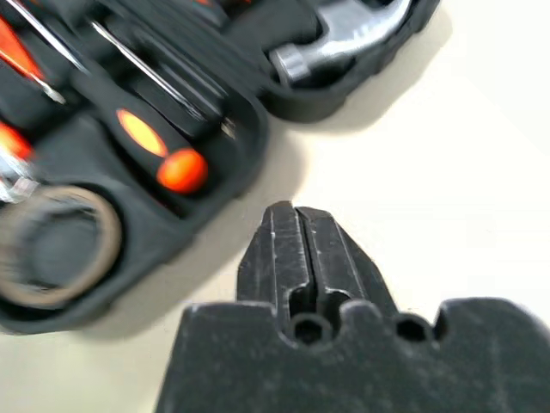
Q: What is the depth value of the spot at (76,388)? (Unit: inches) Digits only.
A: 5.3
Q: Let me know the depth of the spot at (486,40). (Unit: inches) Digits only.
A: 7.4
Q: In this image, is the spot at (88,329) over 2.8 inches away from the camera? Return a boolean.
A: true
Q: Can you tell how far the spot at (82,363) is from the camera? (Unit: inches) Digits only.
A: 5.4
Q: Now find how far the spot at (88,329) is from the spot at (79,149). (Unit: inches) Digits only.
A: 3.1
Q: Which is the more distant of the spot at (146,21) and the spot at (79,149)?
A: spot at (146,21)
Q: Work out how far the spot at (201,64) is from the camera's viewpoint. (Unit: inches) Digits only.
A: 6.6
